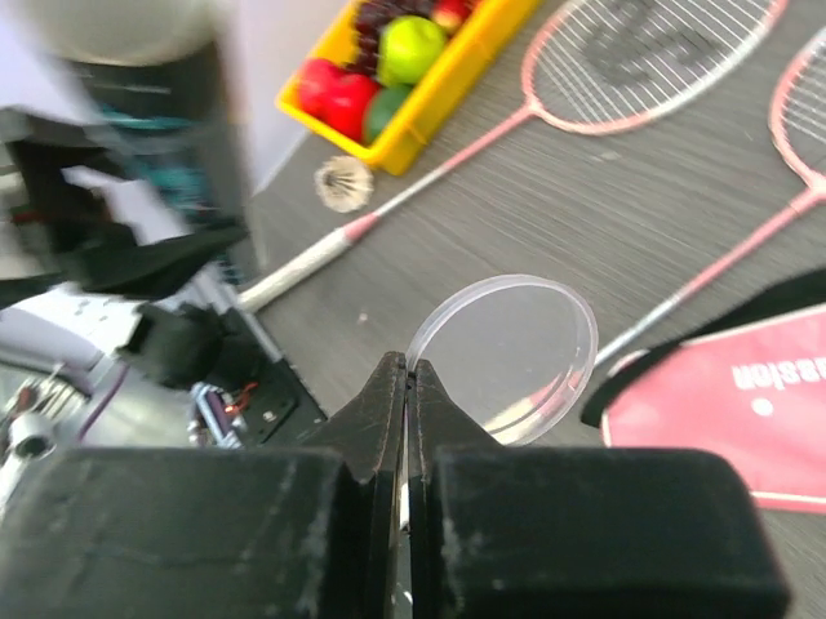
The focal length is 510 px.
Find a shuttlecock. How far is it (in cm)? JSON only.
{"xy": [345, 179], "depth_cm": 62.2}
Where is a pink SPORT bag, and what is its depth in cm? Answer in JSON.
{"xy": [732, 390], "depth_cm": 33.5}
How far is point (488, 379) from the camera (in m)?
0.190
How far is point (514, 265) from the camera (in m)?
0.480
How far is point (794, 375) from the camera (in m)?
0.321
